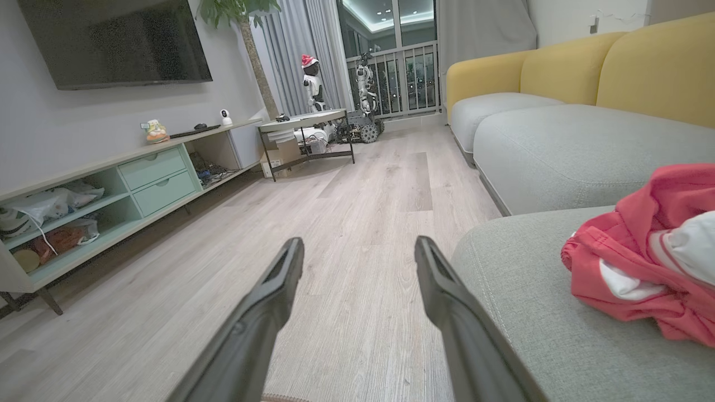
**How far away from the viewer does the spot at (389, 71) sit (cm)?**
Roughly 388.6 cm.

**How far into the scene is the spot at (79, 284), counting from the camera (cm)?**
It's about 134.2 cm away.

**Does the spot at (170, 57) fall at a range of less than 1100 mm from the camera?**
No

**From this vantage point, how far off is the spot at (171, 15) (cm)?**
207.8 cm, roughly.

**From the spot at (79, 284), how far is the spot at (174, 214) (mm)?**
Best guess: 818 mm.

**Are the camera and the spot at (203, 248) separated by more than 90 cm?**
Yes

